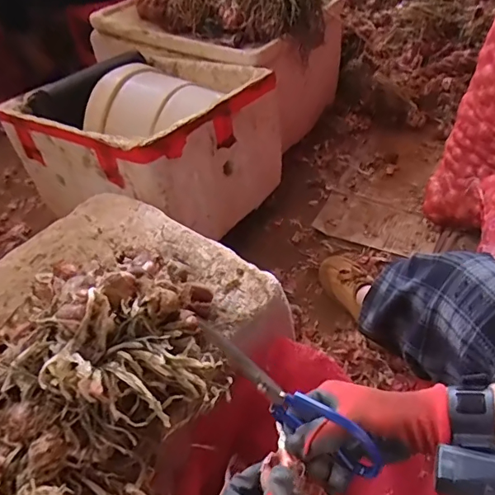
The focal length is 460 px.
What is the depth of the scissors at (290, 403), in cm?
41.4
